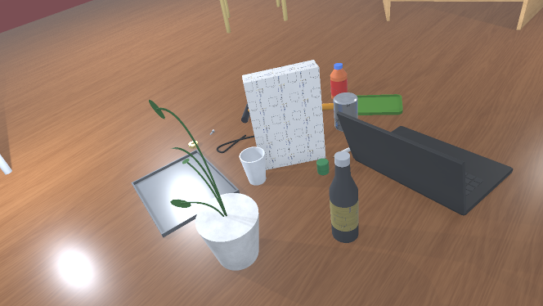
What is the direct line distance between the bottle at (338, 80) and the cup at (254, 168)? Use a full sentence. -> Going straight from the bottle at (338, 80) to the cup at (254, 168) covers 52.9 cm.
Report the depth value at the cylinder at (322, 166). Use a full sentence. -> From the lens, the cylinder at (322, 166) is about 99.3 cm away.
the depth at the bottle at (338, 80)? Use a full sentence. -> The bottle at (338, 80) lies at roughly 128.8 cm from the camera.
